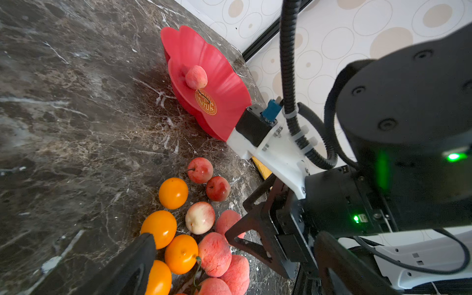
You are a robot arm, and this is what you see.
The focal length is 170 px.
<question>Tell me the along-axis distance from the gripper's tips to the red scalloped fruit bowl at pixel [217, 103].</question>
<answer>12.9 inches along the approach axis.</answer>
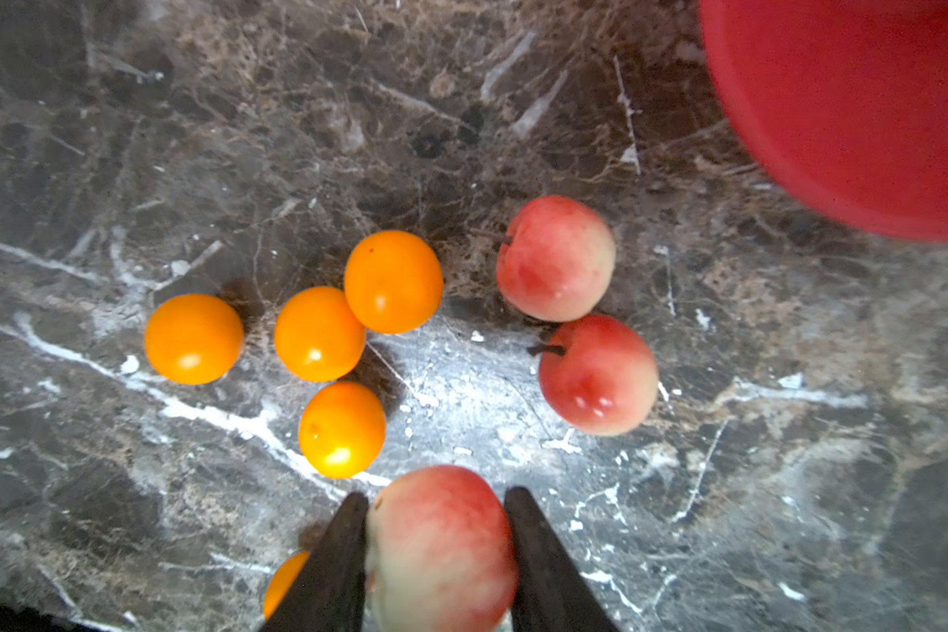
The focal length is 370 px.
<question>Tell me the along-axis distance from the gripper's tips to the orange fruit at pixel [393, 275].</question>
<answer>1.8 inches along the approach axis.</answer>
